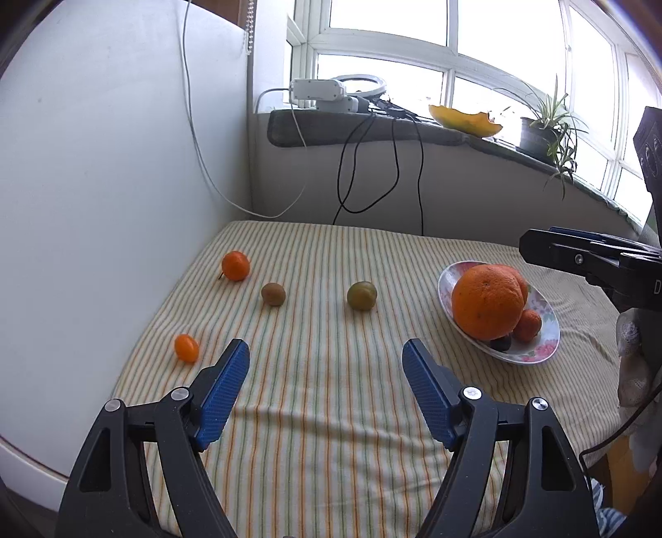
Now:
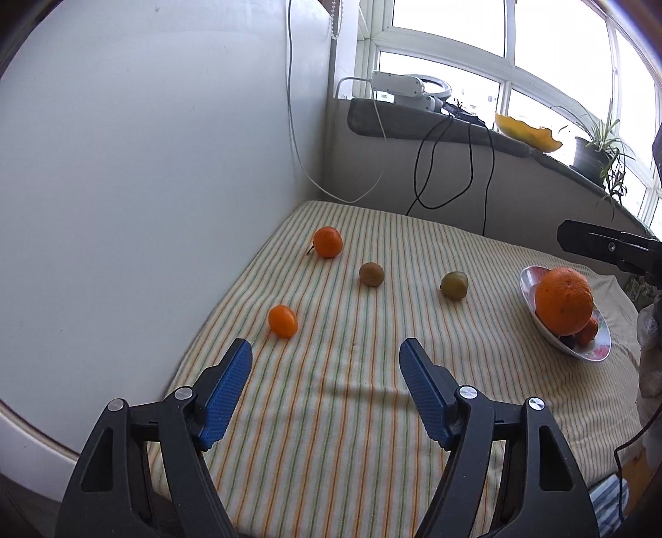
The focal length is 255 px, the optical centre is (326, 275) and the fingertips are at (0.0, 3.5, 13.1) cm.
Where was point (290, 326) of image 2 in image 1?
[191, 353]
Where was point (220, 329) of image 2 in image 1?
[141, 359]
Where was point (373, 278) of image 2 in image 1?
[273, 298]
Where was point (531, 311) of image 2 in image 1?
[448, 316]
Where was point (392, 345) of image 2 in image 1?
[283, 366]
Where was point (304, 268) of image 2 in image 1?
[214, 294]
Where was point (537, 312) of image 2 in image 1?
[453, 317]
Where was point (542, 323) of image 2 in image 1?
[459, 328]
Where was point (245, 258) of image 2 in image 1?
[163, 290]
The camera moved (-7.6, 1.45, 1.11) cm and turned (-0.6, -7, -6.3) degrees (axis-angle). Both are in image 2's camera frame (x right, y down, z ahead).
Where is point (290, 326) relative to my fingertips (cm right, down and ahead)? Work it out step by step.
Match in image 1: (191, 353)
Lens distortion: too large to triangulate
Depth by eye ~ 20.8 cm
Right of the camera = (x - centre x) * depth / focal length = (290 - 326) * 20.8 / 255 = -2.9 cm
Down from the camera = (y - centre y) * depth / focal length = (326 - 275) * 20.8 / 255 = 4.2 cm
Offset = (right, down, depth) - fingertips = (-2.9, 4.2, 20.8) - (0.0, 3.5, 13.1) = (-2.9, 0.7, 7.7) cm
Between the fingers? no
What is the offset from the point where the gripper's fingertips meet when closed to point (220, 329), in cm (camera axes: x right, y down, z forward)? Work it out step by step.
Match in image 1: (141, 359)
Lens distortion: too large to triangulate
Depth by eye ~ 21.2 cm
Right of the camera ~ -9.5 cm
Down from the camera ~ 4.9 cm
Offset = (right, down, depth) - fingertips = (-9.5, 4.9, 21.2) - (0.0, 3.5, 13.1) = (-9.5, 1.4, 8.1) cm
Between the fingers? no
